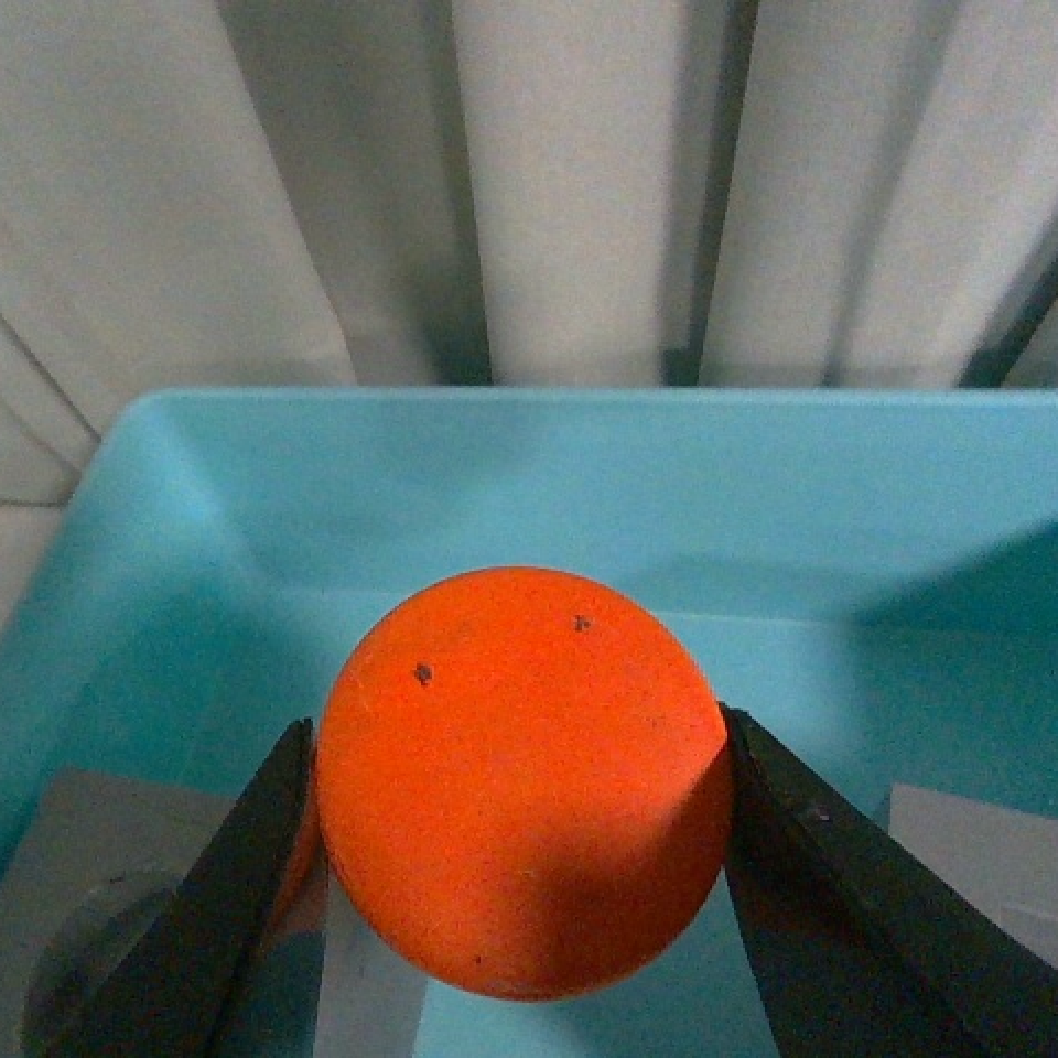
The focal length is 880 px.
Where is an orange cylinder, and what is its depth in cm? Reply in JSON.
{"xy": [521, 779], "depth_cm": 8.6}
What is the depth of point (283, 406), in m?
0.28
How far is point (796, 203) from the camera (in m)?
0.21
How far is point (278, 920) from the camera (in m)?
0.07
